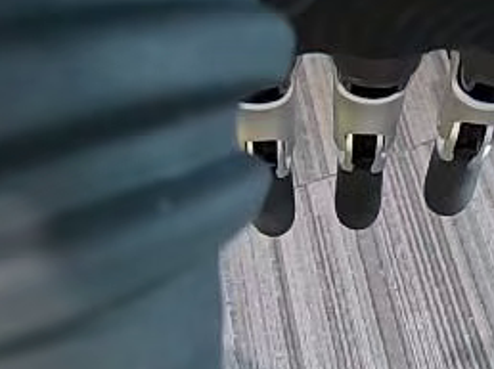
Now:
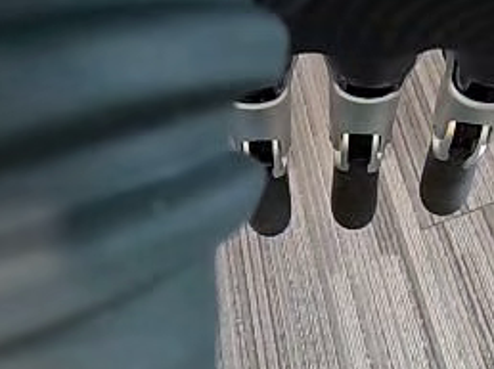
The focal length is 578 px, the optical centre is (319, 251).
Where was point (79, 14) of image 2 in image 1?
on the gripper
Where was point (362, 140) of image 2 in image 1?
on the gripper
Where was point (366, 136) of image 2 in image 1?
on the gripper
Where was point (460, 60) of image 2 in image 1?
on the gripper
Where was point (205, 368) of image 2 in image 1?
on the gripper
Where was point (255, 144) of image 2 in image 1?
on the gripper
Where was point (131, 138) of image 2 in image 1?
on the gripper
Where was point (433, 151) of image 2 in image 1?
on the gripper
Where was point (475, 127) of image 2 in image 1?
on the gripper
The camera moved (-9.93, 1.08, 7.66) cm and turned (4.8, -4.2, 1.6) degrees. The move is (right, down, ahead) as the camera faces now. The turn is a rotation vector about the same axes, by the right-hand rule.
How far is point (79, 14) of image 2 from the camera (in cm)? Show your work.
In image 1: it moves with the camera, so can't triangulate
Depth by eye: about 4.3 cm
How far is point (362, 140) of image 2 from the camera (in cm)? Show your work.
In image 1: it moves with the camera, so can't triangulate
Depth by eye: about 14.7 cm
